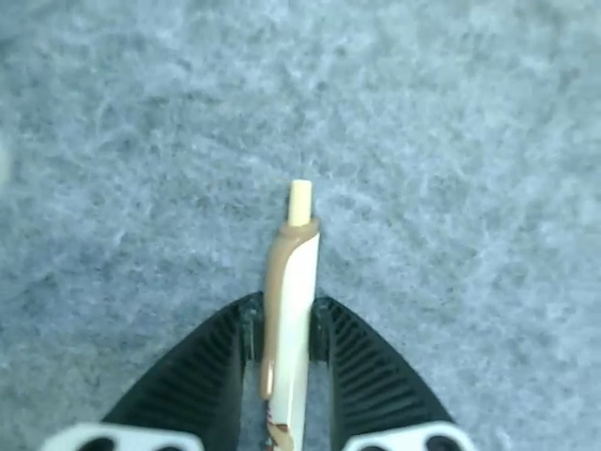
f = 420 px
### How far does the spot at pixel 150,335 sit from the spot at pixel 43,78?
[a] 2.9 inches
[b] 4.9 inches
[a]

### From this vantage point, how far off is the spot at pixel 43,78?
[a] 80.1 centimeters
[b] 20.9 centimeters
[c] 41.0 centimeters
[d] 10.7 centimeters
[d]

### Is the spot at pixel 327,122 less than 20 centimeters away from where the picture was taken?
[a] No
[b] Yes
[b]

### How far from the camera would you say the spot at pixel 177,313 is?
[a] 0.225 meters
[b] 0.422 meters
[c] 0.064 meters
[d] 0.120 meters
[d]

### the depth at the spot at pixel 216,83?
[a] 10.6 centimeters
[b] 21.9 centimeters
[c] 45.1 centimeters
[a]

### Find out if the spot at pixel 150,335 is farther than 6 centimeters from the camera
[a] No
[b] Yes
[b]

